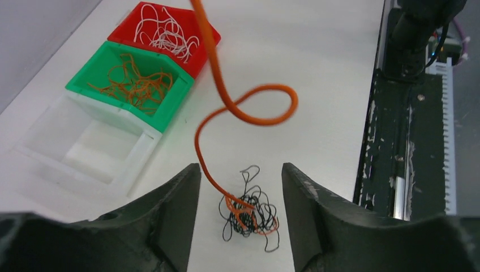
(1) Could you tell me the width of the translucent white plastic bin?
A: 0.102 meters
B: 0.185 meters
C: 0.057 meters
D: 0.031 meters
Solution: B
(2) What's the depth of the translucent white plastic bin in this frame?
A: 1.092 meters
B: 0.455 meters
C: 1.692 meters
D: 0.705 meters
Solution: B
